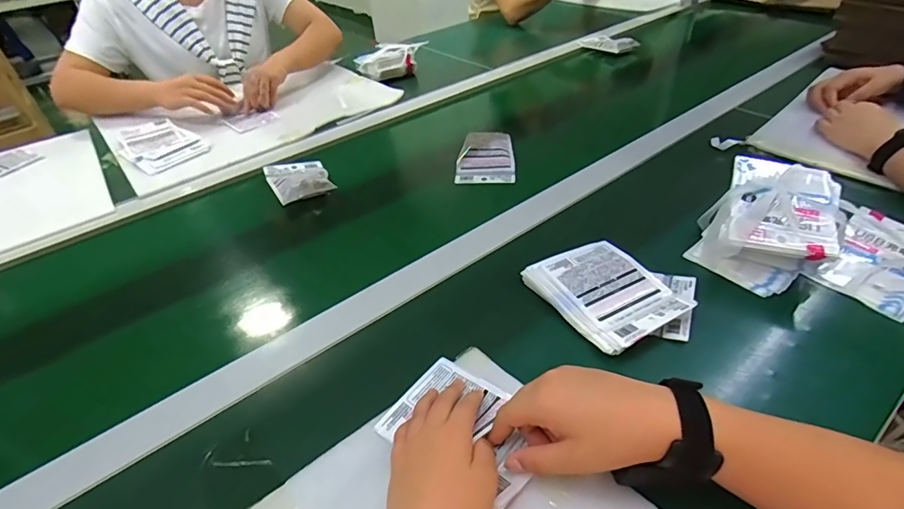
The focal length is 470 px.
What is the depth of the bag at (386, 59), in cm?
116.0
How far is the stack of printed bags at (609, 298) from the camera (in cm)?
52.5
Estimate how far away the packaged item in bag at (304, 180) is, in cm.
78.6
